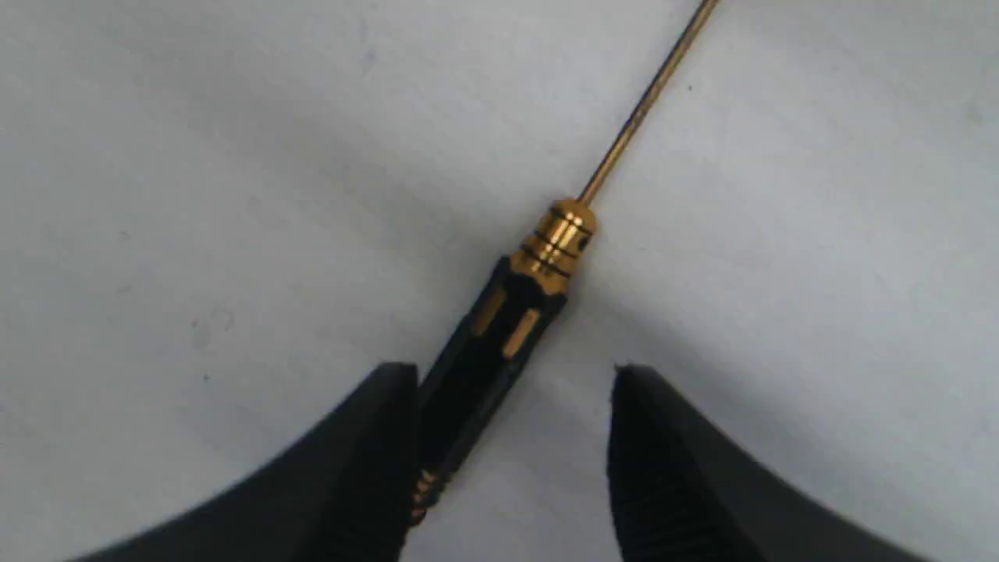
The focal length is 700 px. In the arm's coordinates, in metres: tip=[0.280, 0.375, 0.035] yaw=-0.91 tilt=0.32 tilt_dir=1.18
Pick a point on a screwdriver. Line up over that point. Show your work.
Screwdriver: pixel (499, 343)
Spot straight below the gripper: (545, 350)
Gap right in the image: about -0.009 m
Gap up in the image: about 0.005 m
Image right, in the arm's axes = (cos(yaw), sin(yaw)) = (cos(-0.91), sin(-0.91)) = (0.614, -0.790)
Image up, in the arm's axes = (-sin(yaw), cos(yaw)) = (0.790, 0.614)
Move = gap right * image right + gap up * image up = -0.009 * (0.614, -0.790) + 0.005 * (0.790, 0.614) = (-0.002, 0.010) m
Goal = tip + move = (0.280, 0.375) + (-0.002, 0.010) = (0.278, 0.385) m
Length of the move = sqrt((-0.002)^2 + 0.010^2) = 0.010 m
Lined up before the move (within 0.02 m)? 0.010 < 0.02, so yes
